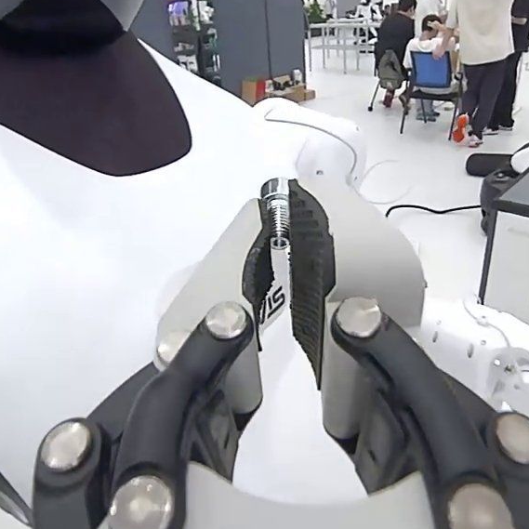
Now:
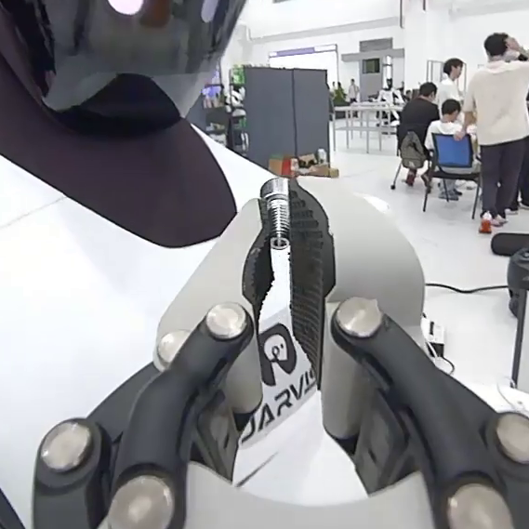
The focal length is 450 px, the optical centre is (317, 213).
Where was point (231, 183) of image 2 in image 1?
[185, 104]
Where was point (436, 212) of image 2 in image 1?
[413, 133]
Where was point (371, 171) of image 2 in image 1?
[348, 92]
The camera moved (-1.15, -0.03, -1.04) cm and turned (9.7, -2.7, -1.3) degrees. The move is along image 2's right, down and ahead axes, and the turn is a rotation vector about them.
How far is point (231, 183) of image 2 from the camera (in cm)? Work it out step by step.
Same point in image 1: (185, 104)
Lens distortion: small
With the camera's turn undone = (185, 104) rotated by (-9.7, 2.7, 1.3) degrees = (212, 180)
Parallax in x = 212 − 231 = -19 px
Pixels from centre = 212 − 317 = -105 px
Depth = (focal length × move right − pixels from centre × move ahead) ÷ parallax = (450 × (-1.15) − (-105) × (-1.04)) ÷ (-19) = (-517.5 − 109.2) ÷ (-19) = -626.7 ÷ (-19) = 33.0 cm
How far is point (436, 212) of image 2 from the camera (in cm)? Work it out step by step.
Same point in image 1: (413, 133)
Lens distortion: small
With the camera's turn undone = (413, 133) rotated by (-9.7, 2.7, 1.3) degrees = (435, 212)
Parallax in x = 435 − 436 = -1 px, too small to triangulate
Estimated depth ≈ 377.5 cm
